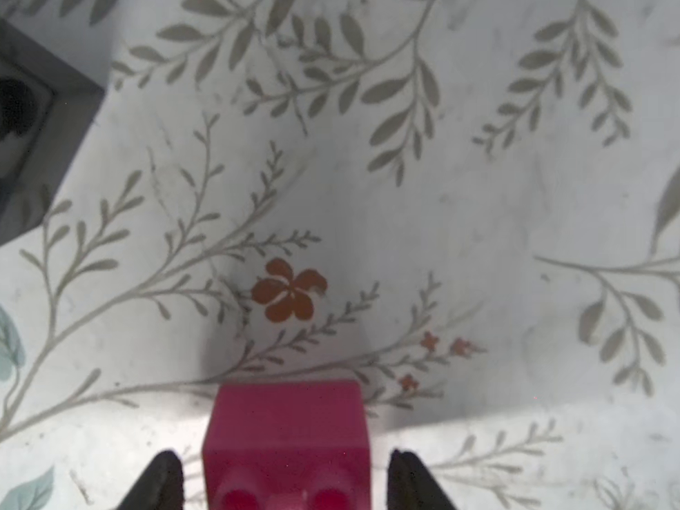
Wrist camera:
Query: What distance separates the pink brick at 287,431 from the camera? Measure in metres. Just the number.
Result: 0.091
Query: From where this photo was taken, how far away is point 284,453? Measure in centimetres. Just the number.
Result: 8.7
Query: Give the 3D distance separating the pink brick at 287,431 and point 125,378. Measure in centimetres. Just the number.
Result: 4.1
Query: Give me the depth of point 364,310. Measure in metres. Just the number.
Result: 0.102
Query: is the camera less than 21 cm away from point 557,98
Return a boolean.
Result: True
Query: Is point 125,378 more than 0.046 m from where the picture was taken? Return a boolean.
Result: True
